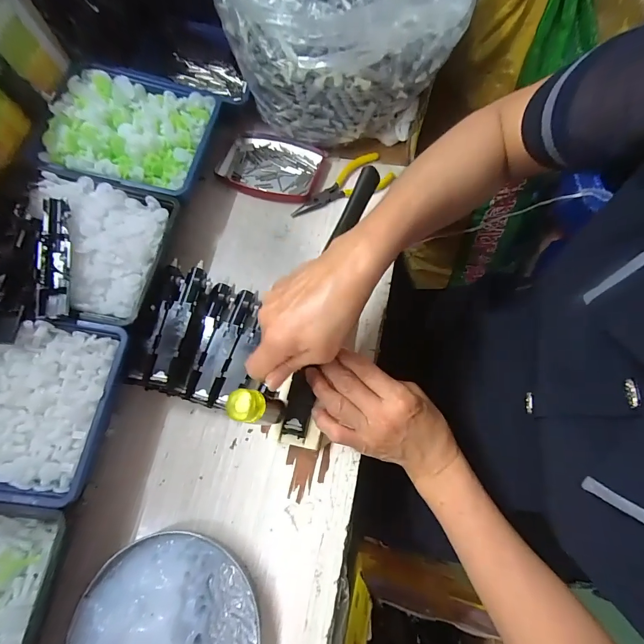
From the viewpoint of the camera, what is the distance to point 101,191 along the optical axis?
1.192ft

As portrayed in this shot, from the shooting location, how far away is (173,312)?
0.34m

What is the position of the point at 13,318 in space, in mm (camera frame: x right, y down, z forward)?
(-257, -3, 305)

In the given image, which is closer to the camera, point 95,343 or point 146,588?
point 146,588

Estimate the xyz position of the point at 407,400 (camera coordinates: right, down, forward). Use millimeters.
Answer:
(67, 61, 275)

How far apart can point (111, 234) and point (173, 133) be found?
13.3 centimetres

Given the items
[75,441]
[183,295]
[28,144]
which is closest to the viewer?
[75,441]

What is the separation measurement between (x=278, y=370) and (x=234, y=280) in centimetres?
16.4

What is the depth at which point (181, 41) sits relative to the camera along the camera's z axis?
471mm

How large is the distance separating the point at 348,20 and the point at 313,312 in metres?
0.26

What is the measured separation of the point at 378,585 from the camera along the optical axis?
54.9cm

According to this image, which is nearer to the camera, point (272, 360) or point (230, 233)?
point (272, 360)

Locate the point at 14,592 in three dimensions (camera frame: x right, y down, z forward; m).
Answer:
(-0.235, 0.207, 0.278)

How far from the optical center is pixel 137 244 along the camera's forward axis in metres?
0.35

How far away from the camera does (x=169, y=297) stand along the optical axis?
35.4 centimetres

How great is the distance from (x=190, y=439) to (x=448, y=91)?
50.0 cm

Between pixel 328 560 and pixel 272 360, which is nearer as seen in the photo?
pixel 272 360

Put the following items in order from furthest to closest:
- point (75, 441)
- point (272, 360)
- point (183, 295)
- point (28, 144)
point (28, 144), point (183, 295), point (75, 441), point (272, 360)

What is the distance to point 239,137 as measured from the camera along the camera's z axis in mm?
458

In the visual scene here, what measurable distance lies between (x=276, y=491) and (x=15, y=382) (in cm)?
23.6

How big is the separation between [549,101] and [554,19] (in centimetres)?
21.5

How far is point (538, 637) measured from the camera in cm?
24.0

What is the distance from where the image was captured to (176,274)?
0.36 m
